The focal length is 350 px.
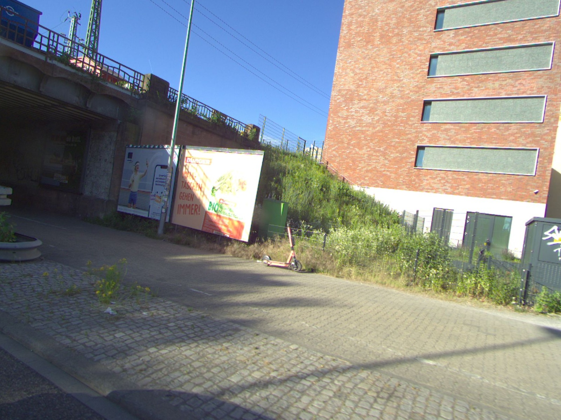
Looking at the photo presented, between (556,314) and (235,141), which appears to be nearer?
(556,314)

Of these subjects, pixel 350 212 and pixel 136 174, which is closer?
pixel 136 174

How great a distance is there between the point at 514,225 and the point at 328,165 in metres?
13.0

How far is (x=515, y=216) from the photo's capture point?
19732 mm

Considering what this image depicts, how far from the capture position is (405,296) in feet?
22.8

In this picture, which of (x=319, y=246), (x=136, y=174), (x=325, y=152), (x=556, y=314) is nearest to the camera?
(x=556, y=314)

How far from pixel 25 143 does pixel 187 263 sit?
17.0 m

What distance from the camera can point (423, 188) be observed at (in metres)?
22.7

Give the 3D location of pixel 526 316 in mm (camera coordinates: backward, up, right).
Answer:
(-6516, -2014, 4846)

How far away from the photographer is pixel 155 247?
993 cm

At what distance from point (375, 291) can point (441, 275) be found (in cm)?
161

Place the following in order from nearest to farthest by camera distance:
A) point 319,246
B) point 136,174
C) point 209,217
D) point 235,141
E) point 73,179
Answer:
point 319,246 < point 209,217 < point 136,174 < point 73,179 < point 235,141

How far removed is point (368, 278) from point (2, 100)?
644 inches

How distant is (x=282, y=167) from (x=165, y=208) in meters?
8.78

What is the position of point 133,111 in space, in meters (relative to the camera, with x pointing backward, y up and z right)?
(-15.18, 4.01, -6.21)

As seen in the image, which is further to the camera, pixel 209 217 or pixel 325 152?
pixel 325 152

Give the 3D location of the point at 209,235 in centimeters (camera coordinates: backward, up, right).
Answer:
(-1188, -84, -238)

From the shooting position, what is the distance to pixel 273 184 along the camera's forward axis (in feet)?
53.2

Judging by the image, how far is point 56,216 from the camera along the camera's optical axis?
16042mm

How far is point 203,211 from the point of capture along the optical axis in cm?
1165

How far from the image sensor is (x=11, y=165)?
20314 millimetres

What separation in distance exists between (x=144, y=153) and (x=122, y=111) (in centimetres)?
281

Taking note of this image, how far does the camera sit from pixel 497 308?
6.83 meters
